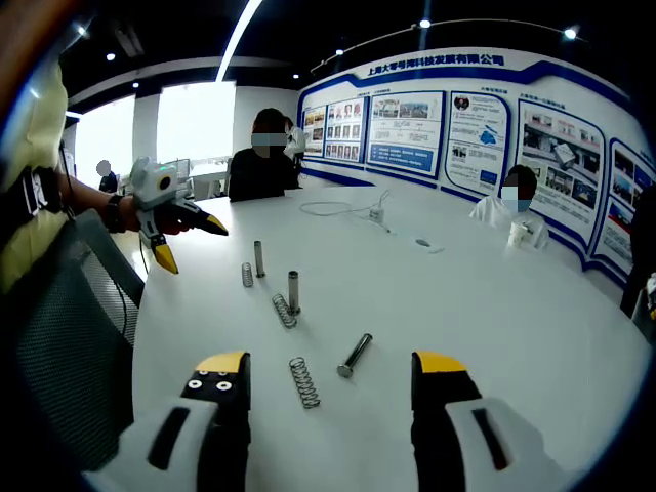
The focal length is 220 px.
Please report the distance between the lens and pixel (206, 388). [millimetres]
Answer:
90 millimeters
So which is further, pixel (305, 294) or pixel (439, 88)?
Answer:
pixel (439, 88)
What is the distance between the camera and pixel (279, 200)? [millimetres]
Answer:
778 millimeters
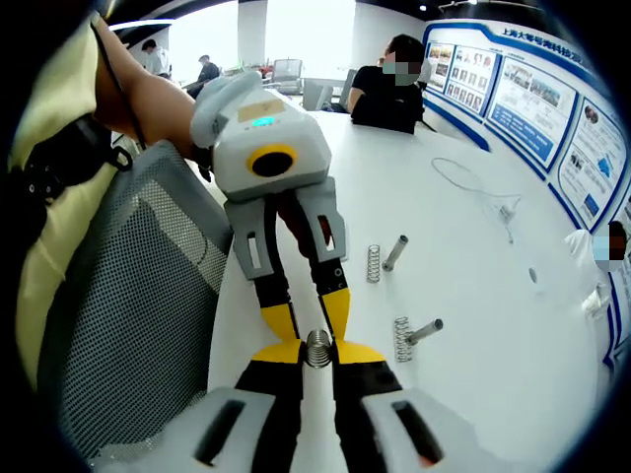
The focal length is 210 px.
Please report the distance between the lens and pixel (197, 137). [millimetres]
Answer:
97 millimeters
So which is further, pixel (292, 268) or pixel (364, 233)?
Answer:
pixel (364, 233)
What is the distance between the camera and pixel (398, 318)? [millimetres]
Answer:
219 millimeters
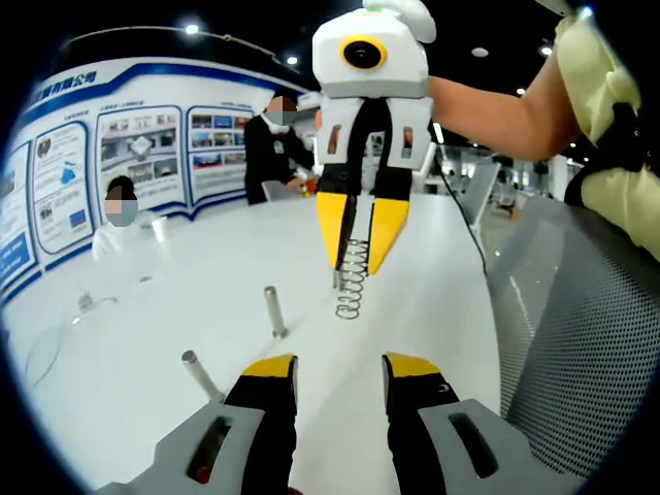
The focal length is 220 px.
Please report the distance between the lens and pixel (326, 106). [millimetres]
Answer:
139 millimeters
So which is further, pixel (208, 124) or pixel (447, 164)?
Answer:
pixel (447, 164)
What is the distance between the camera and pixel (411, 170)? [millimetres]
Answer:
120 millimeters
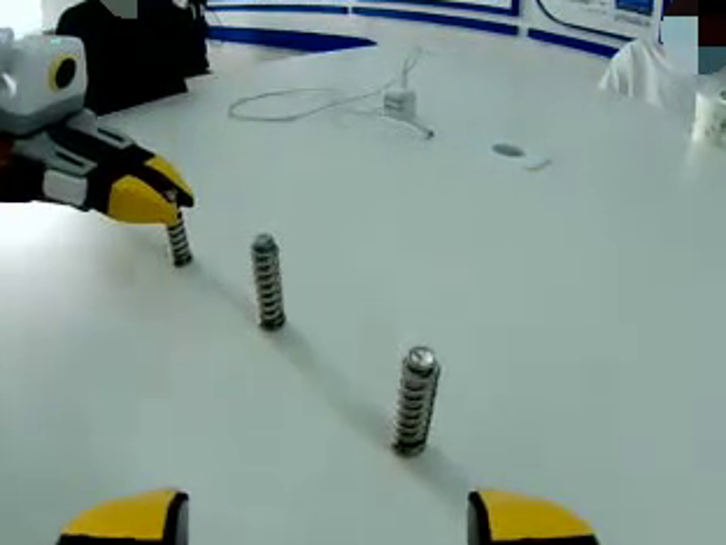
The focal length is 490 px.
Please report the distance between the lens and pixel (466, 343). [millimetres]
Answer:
278 millimeters
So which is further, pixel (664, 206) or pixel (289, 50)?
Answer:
pixel (289, 50)
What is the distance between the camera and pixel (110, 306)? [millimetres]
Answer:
296 millimeters
